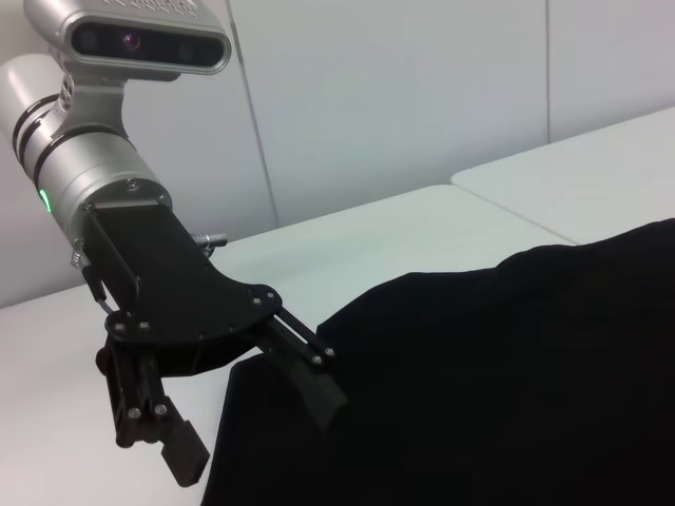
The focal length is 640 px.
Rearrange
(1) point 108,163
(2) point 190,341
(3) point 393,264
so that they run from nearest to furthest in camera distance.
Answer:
(2) point 190,341
(1) point 108,163
(3) point 393,264

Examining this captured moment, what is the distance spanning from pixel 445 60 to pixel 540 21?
0.446 feet

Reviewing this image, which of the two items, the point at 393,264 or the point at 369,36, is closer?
the point at 393,264

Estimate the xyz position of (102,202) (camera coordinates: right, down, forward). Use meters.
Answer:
(-0.124, -0.027, 0.332)

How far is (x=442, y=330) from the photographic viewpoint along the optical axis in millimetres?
495

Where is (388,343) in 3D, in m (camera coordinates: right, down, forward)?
(0.035, 0.067, 0.490)

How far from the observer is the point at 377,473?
0.373 metres

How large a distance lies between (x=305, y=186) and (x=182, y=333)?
55.4 cm

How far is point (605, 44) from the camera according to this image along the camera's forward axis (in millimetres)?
866

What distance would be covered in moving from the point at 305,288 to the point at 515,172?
0.337m

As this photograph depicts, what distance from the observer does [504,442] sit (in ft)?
1.246

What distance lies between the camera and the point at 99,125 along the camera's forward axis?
1.173ft

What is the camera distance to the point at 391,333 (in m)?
0.502

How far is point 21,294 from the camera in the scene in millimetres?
738

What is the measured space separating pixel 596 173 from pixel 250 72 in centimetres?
41.7

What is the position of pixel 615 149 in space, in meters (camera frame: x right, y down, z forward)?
(0.338, -0.133, 0.803)

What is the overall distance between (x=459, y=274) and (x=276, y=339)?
30.9cm

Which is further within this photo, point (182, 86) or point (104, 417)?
point (182, 86)

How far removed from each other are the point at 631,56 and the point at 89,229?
808mm

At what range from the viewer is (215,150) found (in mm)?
767

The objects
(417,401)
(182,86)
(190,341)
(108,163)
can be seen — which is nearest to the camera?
(190,341)

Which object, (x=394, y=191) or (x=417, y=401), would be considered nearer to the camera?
(x=417, y=401)

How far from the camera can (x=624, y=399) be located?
39.8 centimetres
